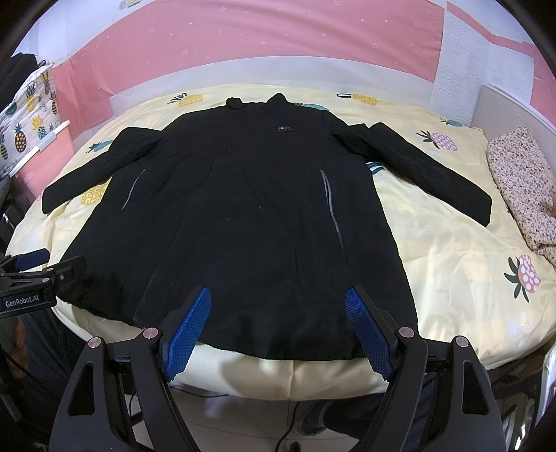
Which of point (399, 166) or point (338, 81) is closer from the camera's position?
point (399, 166)

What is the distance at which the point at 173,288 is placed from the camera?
0.183 m

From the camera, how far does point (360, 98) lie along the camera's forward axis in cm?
72.0

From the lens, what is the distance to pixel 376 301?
0.199m

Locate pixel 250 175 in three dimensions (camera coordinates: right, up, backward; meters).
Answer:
(-0.042, 0.091, -0.323)

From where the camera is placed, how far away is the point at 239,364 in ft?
0.593

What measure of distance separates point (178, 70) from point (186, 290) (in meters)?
1.057

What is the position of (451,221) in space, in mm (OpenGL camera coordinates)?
(329, 23, -303)

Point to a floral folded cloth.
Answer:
(521, 184)

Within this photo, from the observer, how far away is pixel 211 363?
0.181 metres

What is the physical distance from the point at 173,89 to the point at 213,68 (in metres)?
0.236

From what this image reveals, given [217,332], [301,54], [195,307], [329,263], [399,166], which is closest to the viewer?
[195,307]

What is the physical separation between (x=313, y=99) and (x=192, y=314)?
2.741 feet

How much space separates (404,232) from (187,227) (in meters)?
0.313

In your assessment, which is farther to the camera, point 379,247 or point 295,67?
point 295,67

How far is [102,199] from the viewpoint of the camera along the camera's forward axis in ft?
1.035

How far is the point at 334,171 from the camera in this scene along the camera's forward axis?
1.112 feet

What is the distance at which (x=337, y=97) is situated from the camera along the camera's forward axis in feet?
2.339
